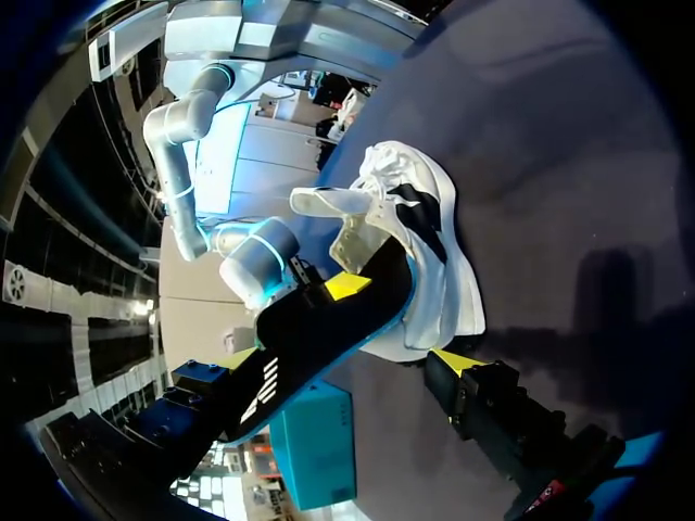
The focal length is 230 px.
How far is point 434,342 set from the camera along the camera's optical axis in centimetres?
17.2

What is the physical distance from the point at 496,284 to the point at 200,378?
229mm

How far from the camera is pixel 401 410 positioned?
278 mm

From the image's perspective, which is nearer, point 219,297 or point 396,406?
point 396,406

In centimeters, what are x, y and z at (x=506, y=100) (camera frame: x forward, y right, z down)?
(15.1, 17.4, -17.9)

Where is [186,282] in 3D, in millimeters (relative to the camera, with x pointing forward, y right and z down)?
(1857, -1561, 164)

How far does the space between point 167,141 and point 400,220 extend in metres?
0.572

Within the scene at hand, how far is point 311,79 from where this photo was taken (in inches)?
82.08

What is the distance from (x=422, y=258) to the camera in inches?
7.07

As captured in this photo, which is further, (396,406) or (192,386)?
(396,406)

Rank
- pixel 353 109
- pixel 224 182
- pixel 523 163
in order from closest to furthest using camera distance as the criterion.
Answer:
pixel 523 163, pixel 224 182, pixel 353 109

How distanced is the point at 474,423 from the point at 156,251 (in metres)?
7.569

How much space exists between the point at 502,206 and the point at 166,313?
2.551 meters

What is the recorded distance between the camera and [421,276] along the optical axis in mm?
177

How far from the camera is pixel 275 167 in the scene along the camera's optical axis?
2.405 metres

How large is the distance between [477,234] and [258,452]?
448.7 centimetres

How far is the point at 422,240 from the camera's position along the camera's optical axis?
0.635 ft

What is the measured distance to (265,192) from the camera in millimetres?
2320

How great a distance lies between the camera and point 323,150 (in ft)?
8.392

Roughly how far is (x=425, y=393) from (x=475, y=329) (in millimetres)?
120

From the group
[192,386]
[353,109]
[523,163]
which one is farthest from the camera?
[353,109]

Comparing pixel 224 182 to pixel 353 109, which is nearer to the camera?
pixel 224 182

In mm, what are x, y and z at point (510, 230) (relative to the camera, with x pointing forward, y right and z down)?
(170, 152, -33)
